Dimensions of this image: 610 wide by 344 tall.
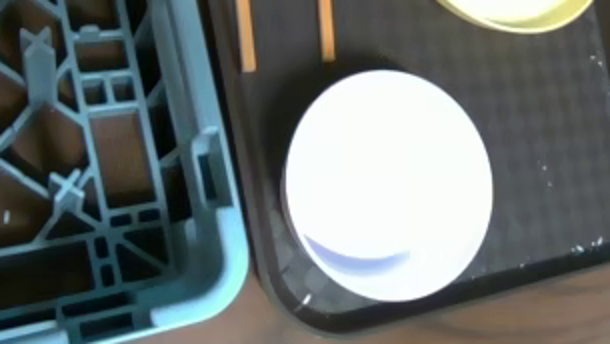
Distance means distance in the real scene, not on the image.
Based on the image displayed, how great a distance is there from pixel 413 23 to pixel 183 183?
17.9 centimetres

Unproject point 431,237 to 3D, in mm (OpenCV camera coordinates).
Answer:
(72, 37, 367)

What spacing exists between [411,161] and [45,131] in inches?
7.56

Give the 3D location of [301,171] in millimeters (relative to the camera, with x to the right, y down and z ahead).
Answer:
(-2, 0, 349)

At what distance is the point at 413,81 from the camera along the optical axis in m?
0.344

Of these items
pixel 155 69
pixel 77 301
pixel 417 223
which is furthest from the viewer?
pixel 417 223

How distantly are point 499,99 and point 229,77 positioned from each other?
7.05 inches

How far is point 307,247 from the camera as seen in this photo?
0.321m

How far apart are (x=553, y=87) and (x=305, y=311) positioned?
0.763 feet

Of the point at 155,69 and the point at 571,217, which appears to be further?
the point at 571,217

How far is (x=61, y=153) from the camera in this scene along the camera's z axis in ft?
1.048

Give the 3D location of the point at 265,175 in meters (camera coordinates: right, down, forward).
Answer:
(-0.021, 0.002, 0.359)

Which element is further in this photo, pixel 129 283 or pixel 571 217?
pixel 571 217

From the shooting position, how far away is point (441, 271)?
34.7 cm

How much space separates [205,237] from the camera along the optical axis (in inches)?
10.57

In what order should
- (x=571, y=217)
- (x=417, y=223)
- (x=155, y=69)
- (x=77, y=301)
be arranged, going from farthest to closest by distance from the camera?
(x=571, y=217), (x=417, y=223), (x=155, y=69), (x=77, y=301)

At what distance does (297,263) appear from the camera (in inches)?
14.14

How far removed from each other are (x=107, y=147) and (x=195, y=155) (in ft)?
0.271

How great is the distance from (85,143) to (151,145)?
3.0cm

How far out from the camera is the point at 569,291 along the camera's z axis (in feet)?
1.393

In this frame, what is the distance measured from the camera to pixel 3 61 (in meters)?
0.317

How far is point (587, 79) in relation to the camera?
45.2cm

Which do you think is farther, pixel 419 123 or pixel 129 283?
pixel 419 123
